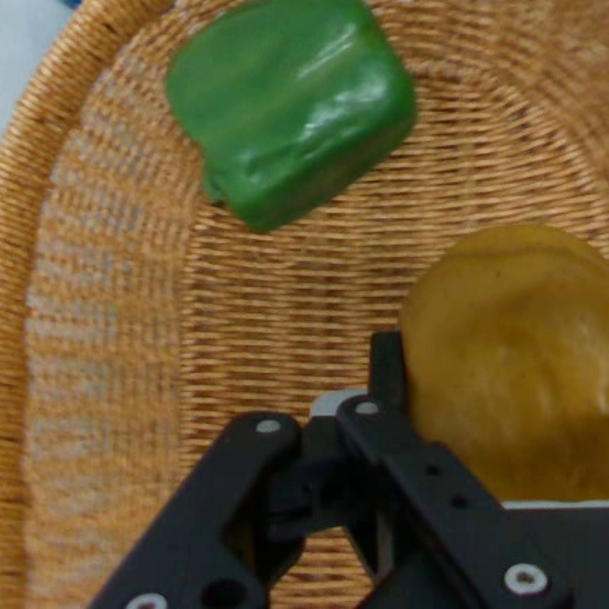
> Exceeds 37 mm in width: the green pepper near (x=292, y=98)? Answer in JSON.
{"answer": true}
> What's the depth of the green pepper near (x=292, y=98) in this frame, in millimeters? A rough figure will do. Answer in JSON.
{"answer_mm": 274}
